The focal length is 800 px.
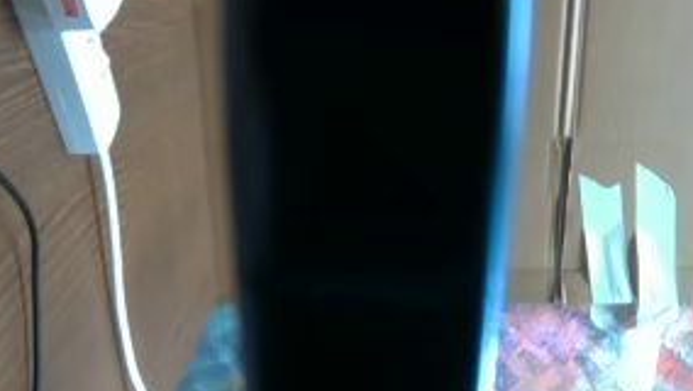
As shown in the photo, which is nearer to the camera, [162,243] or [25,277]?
[25,277]

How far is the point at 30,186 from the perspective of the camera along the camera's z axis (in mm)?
490

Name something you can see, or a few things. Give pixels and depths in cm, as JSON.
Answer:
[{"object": "dark bar", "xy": [364, 255], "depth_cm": 4.9}]

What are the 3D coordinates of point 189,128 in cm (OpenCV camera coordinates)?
(-17.1, -7.2, 87.8)

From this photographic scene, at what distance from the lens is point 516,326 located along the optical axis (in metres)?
1.063

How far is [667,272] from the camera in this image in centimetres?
103.2

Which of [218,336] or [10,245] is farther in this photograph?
[218,336]

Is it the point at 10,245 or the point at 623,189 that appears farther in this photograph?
the point at 623,189

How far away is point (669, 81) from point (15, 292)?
78.3 centimetres

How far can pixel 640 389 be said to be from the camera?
1.088 m

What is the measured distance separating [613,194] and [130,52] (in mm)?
620

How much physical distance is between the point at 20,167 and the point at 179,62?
39.8 cm

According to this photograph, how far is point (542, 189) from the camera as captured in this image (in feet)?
3.288

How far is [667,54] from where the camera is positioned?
94.4cm

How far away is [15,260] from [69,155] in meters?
0.107

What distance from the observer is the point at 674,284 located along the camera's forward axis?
3.401ft

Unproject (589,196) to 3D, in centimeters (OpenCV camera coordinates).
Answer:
(30.9, 0.3, 100.3)

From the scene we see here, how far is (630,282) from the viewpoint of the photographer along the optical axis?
3.402 ft
